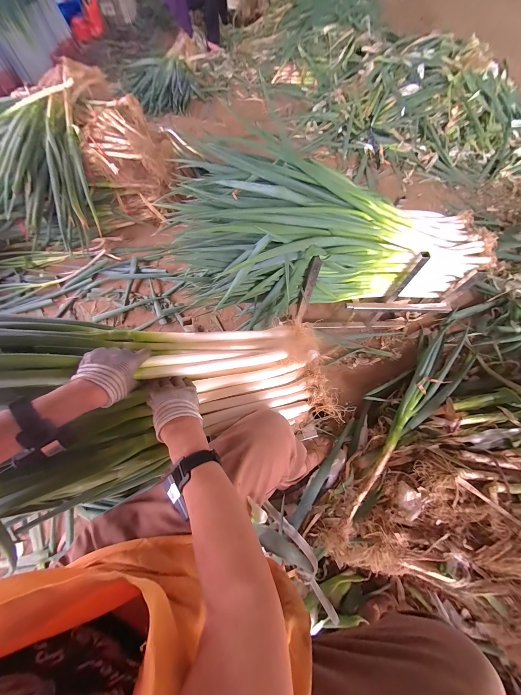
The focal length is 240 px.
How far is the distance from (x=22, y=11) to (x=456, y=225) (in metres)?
2.247

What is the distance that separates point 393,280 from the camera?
770 mm

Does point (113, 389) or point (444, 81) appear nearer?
point (113, 389)

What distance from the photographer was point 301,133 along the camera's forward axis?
5.094ft

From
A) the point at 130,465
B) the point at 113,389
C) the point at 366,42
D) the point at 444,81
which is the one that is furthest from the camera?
the point at 366,42

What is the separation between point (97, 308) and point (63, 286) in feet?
0.604

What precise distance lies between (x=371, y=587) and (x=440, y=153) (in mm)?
1953

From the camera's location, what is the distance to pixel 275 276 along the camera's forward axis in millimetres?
695

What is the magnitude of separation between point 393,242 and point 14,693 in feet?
2.891

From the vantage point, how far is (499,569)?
1.760 feet

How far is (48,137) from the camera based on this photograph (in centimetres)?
95.1

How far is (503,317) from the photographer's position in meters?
0.924

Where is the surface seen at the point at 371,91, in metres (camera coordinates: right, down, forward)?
(0.640, -1.475, 1.402)

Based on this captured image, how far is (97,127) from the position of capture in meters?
1.022

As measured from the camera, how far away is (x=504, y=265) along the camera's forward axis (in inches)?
40.03

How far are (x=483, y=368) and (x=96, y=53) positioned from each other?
121.57 inches

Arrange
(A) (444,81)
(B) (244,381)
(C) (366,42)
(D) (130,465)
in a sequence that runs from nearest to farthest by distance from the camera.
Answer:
(D) (130,465)
(B) (244,381)
(A) (444,81)
(C) (366,42)

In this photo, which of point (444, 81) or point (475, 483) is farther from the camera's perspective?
point (444, 81)

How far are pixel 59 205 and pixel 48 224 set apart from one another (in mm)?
106

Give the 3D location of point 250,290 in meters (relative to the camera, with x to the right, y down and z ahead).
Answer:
(-0.030, -0.168, 0.719)

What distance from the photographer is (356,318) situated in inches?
41.03

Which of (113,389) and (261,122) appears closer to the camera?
(113,389)

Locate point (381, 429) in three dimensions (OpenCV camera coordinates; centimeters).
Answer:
(38.4, 25.9, 77.0)
